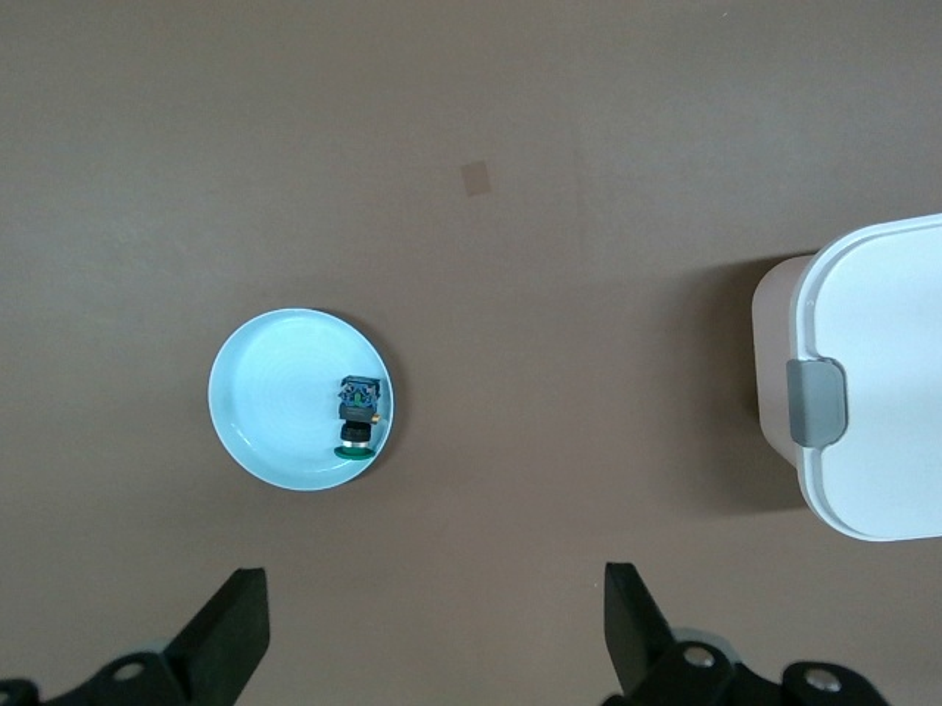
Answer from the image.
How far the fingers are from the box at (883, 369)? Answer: Around 382 mm.
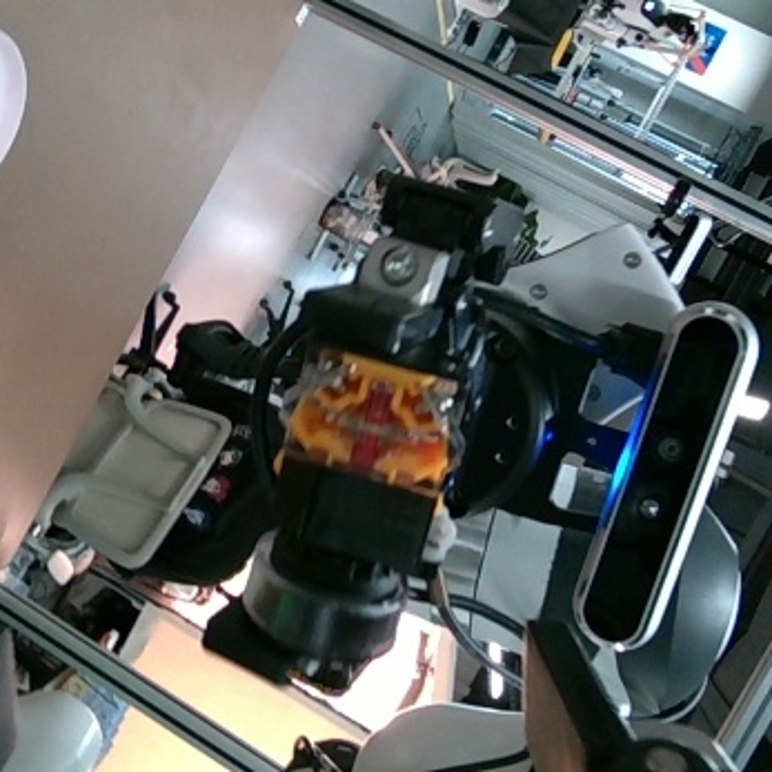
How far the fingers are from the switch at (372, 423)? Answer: Around 97 mm.
